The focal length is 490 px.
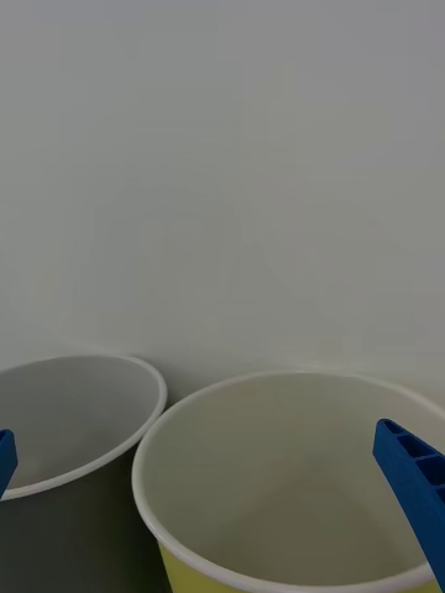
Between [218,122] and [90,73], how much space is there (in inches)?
4.58

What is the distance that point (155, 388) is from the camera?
40.2cm

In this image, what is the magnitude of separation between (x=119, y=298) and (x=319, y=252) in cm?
18.6

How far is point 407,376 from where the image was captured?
1.232 ft

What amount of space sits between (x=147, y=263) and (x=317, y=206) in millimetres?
152

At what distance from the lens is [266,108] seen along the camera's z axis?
0.352 metres

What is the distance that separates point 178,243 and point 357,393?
7.32 inches

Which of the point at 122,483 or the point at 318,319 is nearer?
the point at 122,483

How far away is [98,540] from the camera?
0.325 m

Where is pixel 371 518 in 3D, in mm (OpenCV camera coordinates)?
(118, 176, 389)

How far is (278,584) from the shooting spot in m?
0.210

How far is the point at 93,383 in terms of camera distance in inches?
18.26

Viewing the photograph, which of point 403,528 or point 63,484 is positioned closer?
point 63,484

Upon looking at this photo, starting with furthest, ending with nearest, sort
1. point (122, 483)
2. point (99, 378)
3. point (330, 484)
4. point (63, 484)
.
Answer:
point (99, 378) → point (330, 484) → point (122, 483) → point (63, 484)

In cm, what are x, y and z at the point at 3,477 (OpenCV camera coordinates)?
(-6.1, 5.0, 13.0)

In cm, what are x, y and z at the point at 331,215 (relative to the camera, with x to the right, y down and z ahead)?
(7.9, -5.9, 35.9)

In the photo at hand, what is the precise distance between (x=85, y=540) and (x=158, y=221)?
0.247 m

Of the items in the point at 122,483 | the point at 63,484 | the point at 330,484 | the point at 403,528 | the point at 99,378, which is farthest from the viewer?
the point at 99,378

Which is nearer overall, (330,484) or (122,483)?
(122,483)

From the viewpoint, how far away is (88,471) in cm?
29.9

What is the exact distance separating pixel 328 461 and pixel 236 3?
35.2 cm

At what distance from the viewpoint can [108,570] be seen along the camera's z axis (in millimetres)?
339

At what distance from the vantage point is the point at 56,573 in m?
0.319
